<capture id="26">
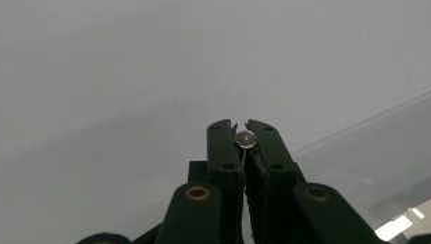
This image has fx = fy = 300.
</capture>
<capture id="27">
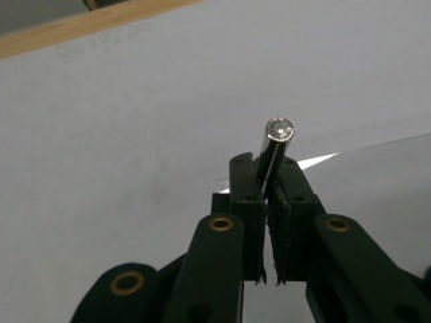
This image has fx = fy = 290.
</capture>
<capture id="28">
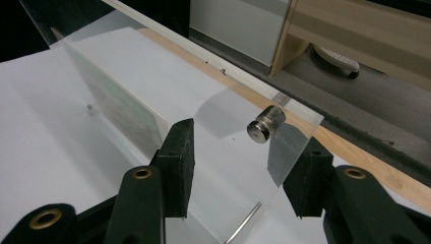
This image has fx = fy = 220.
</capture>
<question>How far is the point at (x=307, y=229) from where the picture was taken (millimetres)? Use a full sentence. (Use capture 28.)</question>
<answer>The camera is separated from the point at (x=307, y=229) by 271 millimetres.</answer>
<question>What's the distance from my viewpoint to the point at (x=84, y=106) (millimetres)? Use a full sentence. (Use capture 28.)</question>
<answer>The z-distance from the camera to the point at (x=84, y=106) is 386 millimetres.</answer>
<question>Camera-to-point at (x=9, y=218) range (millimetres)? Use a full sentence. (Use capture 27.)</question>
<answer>The point at (x=9, y=218) appears at a camera distance of 192 millimetres.</answer>
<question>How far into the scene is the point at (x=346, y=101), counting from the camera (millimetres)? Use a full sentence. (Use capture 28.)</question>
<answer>The point at (x=346, y=101) is at a depth of 1406 millimetres.</answer>
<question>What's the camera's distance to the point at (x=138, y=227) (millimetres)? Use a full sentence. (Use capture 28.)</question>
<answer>The image puts the point at (x=138, y=227) at a depth of 48 millimetres.</answer>
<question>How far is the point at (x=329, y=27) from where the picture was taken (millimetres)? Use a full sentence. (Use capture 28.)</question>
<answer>The camera sees the point at (x=329, y=27) at a depth of 1162 millimetres.</answer>
